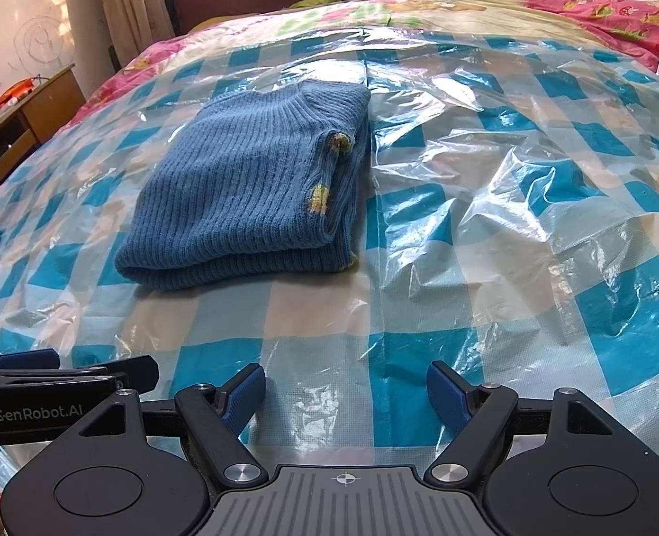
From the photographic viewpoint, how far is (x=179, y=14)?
175.9 centimetres

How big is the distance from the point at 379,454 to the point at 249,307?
0.107m

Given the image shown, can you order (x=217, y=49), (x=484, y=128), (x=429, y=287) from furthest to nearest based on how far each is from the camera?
(x=217, y=49) → (x=484, y=128) → (x=429, y=287)

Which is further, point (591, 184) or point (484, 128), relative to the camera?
point (484, 128)

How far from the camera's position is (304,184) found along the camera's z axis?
18.7cm

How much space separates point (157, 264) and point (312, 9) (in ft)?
3.535

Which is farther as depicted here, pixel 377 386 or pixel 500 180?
pixel 500 180

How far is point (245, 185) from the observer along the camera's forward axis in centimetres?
21.5

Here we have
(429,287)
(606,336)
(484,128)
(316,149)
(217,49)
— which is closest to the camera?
(606,336)

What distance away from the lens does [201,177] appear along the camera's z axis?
223 mm

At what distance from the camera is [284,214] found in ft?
0.604

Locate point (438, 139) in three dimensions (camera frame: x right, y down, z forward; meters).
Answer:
(0.089, -0.106, 0.268)

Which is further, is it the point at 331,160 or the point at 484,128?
the point at 484,128

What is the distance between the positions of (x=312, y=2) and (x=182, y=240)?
191.2 cm

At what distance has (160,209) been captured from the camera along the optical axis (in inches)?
8.58

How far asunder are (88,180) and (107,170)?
0.105 feet

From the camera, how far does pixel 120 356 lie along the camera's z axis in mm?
197

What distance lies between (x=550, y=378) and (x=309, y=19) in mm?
958

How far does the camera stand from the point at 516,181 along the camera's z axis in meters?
0.210

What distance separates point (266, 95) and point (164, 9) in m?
2.261

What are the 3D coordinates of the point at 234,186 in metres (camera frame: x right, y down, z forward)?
(-0.061, -0.052, 0.216)

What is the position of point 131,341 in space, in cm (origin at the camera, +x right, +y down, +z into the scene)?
(-13.1, 4.7, 20.3)

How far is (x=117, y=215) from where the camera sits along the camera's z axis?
0.301 m
